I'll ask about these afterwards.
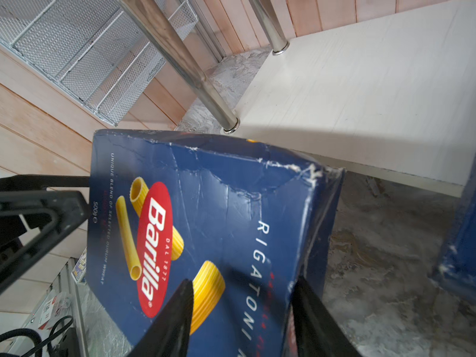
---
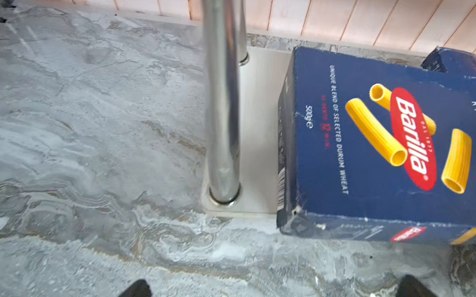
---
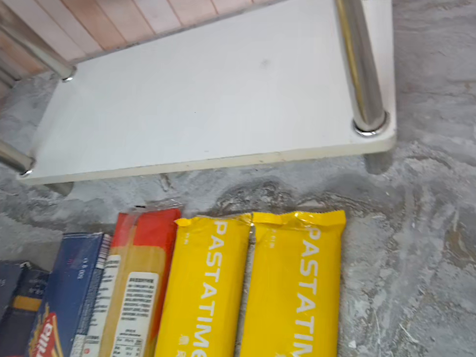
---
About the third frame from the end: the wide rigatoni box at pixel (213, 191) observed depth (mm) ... 98
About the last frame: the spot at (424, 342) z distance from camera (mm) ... 239
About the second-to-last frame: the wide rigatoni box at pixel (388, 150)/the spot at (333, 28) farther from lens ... spot at (333, 28)
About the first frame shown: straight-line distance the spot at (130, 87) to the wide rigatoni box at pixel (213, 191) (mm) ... 458
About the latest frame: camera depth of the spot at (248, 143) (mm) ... 321
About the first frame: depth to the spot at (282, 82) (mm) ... 294
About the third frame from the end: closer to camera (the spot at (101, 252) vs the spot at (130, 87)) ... spot at (101, 252)
